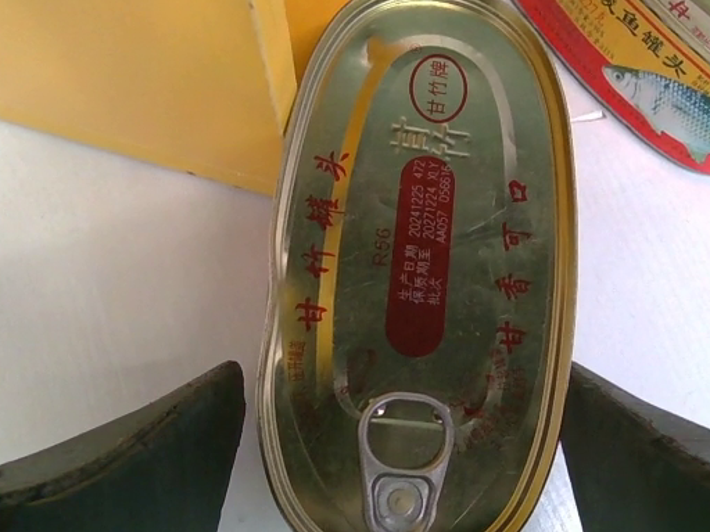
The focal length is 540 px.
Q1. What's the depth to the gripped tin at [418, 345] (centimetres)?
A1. About 12.5 centimetres.

